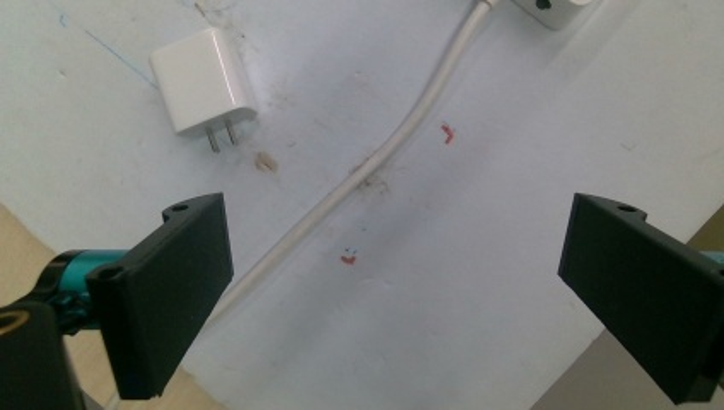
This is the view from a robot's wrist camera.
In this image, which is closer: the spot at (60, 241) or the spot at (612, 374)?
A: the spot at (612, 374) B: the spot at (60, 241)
A: the spot at (612, 374)

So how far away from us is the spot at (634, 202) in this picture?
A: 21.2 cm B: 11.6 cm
A: 21.2 cm

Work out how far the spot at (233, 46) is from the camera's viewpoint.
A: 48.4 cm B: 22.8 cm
B: 22.8 cm

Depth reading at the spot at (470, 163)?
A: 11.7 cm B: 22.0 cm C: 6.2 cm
B: 22.0 cm

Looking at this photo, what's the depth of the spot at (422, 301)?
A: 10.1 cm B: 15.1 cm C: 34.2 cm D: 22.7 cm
D: 22.7 cm

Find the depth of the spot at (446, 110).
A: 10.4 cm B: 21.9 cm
B: 21.9 cm

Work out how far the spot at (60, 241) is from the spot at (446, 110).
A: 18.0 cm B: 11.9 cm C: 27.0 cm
C: 27.0 cm

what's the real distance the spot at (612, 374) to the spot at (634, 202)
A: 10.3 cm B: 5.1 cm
A: 10.3 cm

